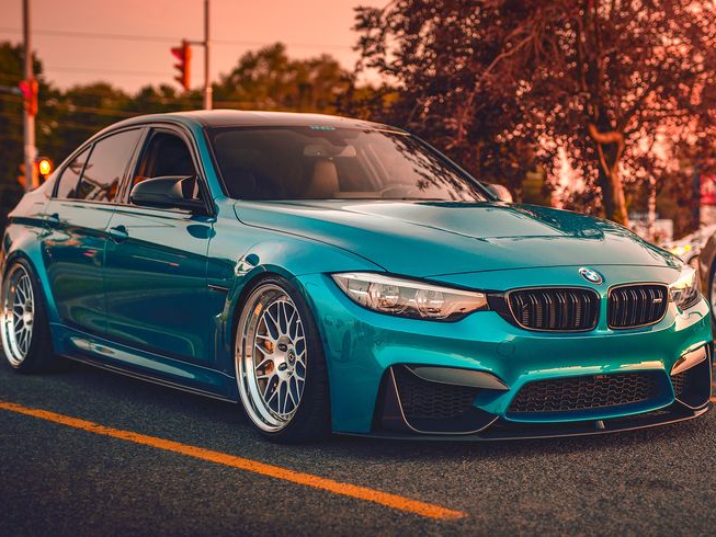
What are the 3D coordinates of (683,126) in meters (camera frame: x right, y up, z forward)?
(4.36, 1.90, 15.22)

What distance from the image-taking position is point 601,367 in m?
4.83

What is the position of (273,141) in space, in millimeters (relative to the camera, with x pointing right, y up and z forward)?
(-475, 712, 6394)

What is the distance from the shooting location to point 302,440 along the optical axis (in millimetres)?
5086

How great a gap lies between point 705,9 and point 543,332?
35.9 feet

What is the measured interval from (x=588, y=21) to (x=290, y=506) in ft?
38.0

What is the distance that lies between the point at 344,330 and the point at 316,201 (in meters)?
1.34

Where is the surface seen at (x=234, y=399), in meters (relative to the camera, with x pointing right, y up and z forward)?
(-0.61, -0.64, 5.55)

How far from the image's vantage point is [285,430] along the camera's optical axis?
16.8 ft

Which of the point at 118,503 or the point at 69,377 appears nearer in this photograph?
the point at 118,503

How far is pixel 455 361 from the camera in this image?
4661 millimetres

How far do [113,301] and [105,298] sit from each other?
0.11 meters

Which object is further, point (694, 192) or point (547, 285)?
point (694, 192)

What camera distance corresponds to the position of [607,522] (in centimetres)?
387

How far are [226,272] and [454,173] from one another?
2.00 metres

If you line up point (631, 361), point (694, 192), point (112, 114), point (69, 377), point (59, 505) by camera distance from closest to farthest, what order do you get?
point (59, 505), point (631, 361), point (69, 377), point (694, 192), point (112, 114)

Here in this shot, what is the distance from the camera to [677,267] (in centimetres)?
542

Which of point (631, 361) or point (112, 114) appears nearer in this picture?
point (631, 361)

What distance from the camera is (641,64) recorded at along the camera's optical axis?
14.3m

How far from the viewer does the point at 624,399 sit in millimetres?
5021

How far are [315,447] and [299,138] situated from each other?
2078mm

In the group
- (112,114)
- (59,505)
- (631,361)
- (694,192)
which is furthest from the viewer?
(112,114)

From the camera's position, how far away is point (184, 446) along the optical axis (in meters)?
5.22
